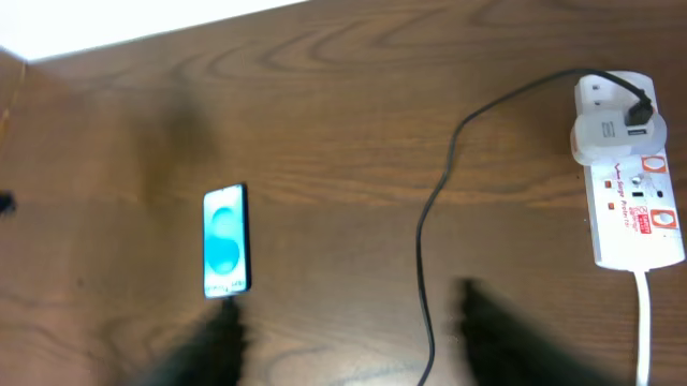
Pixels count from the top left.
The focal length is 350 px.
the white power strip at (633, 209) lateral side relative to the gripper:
right
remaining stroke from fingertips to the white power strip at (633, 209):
22.4 centimetres
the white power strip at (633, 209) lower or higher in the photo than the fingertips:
higher
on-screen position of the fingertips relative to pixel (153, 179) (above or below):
below
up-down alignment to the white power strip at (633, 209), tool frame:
down 8.2 centimetres
